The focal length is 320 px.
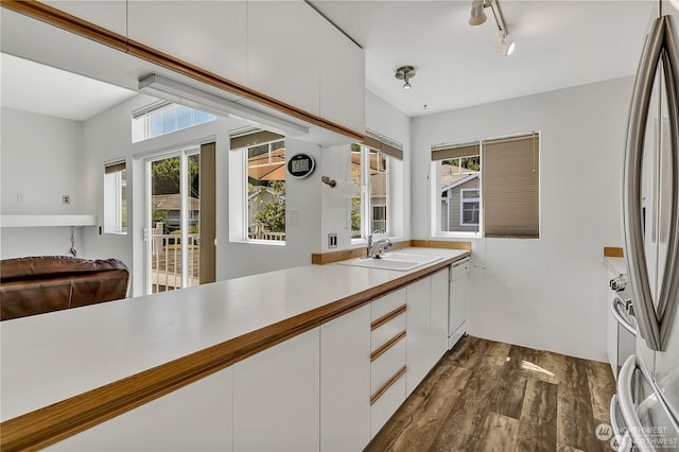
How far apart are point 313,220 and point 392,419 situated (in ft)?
4.42

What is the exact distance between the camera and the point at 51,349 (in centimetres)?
79

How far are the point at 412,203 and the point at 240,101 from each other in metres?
2.54

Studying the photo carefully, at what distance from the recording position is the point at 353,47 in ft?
6.52

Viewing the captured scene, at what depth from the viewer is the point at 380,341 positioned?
5.47ft

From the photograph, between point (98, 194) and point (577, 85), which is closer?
point (577, 85)

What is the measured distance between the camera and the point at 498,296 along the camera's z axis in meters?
3.12

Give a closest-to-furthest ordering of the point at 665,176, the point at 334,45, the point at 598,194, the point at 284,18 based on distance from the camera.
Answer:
the point at 665,176 → the point at 284,18 → the point at 334,45 → the point at 598,194

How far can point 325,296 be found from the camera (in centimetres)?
137

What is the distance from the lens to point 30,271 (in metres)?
1.62

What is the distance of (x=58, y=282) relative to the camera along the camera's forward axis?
1659 millimetres

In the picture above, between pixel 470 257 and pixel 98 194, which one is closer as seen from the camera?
pixel 470 257

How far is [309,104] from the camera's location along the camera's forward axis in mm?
1625

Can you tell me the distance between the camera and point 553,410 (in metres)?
2.02

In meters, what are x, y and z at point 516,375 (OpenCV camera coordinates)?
(1.36, 1.14, 2.47)

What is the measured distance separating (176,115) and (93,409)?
3365 mm

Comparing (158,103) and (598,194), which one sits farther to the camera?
(158,103)

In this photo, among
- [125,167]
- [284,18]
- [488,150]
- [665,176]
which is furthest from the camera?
[125,167]

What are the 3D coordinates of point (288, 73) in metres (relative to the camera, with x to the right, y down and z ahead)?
(-0.24, -0.71, 1.50)

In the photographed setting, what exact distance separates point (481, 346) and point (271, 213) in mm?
2299

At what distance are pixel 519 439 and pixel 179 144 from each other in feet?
11.5

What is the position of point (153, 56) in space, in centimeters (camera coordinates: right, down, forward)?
(-59, -54, 103)

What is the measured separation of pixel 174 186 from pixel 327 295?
2.82 metres
